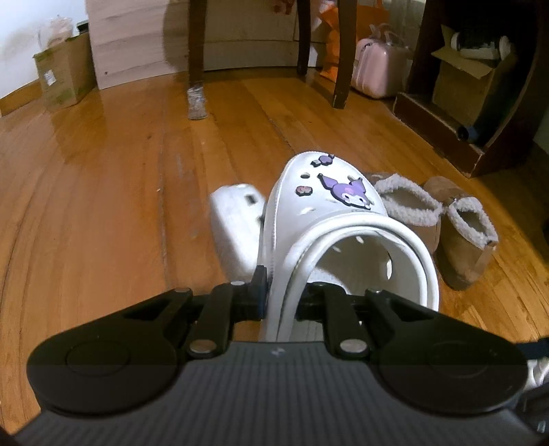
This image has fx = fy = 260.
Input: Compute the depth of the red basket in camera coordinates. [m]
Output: not in this picture
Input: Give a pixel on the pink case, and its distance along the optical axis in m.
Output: (381, 72), 0.713 m
